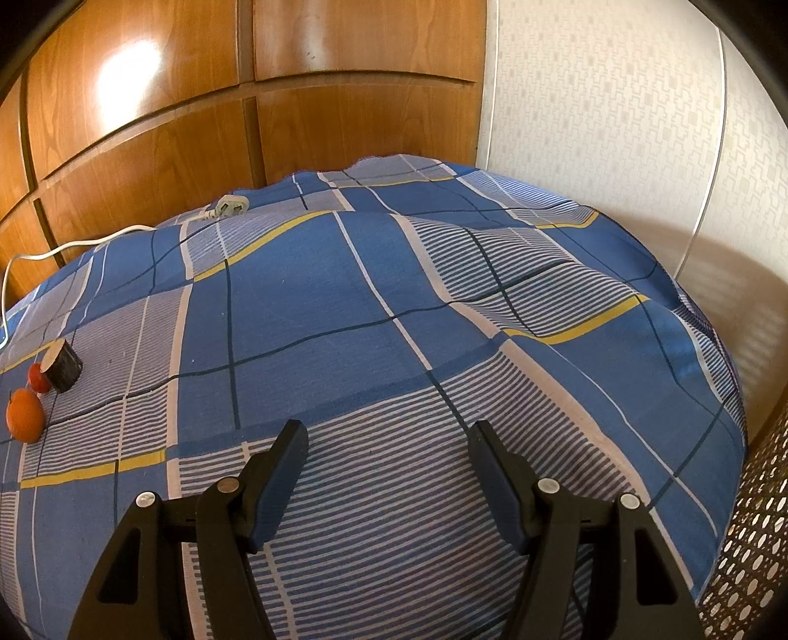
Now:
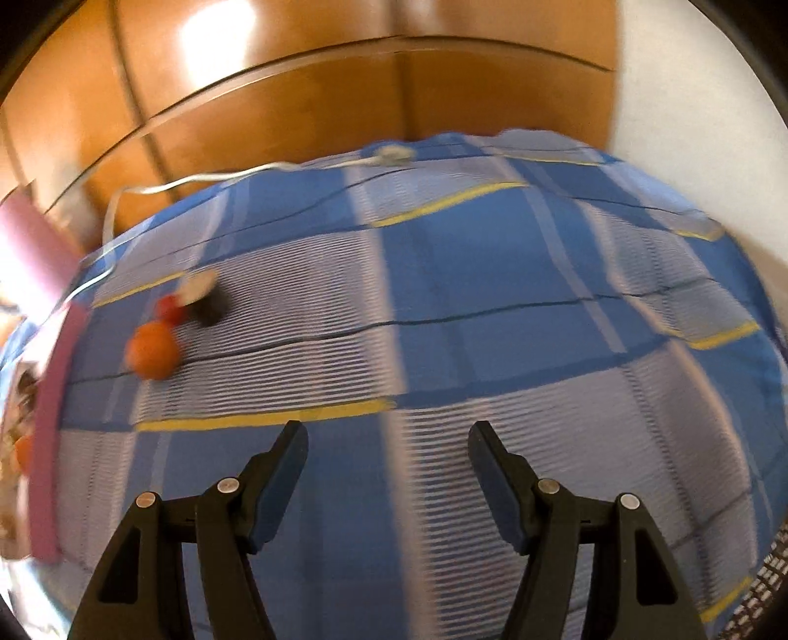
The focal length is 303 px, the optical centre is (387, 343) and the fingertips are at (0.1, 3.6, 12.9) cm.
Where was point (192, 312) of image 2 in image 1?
[49, 379]
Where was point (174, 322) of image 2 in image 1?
[41, 388]
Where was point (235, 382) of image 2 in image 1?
[76, 441]
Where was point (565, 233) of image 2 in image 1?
[372, 252]
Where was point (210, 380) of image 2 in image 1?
[61, 440]
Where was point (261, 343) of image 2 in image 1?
[95, 403]
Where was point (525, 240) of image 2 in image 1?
[329, 269]
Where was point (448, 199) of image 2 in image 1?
[257, 241]
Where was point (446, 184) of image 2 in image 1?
[261, 226]
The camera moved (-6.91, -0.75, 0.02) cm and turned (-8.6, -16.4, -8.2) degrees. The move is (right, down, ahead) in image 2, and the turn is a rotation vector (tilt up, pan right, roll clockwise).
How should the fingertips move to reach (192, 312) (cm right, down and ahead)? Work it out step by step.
Match in image 1: (49, 379)
Lens distortion: too large to triangulate
Depth ≈ 17.1 cm
Right of the camera ≈ -13.0 cm
Down from the camera ≈ -2.1 cm
From the fingertips = (right, down, depth) − fingertips = (-13.0, -2.1, 17.1) − (0.1, 3.6, 12.9) = (-13.1, -5.7, 4.2) cm
Between the fingers? no
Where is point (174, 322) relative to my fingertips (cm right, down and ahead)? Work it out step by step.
Match in image 1: (41, 388)
Lens distortion: too large to triangulate
Depth ≈ 18.4 cm
Right of the camera ≈ -15.7 cm
Down from the camera ≈ -1.6 cm
From the fingertips = (right, down, depth) − fingertips = (-15.7, -1.6, 18.4) − (0.1, 3.6, 12.9) = (-15.8, -5.2, 5.5) cm
Between the fingers? no
